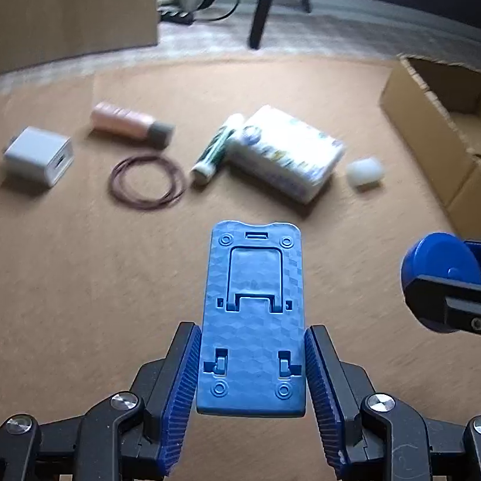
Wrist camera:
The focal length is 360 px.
What would you say the width of the light blue folding phone stand is? Measure in millimetres. A rough figure will do. Answer in a sentence. -> I'd say 36 mm.
Let me know the depth of the light blue folding phone stand. Measure in millimetres. A rough figure will do. Answer in a sentence. -> The light blue folding phone stand sits about 127 mm away.
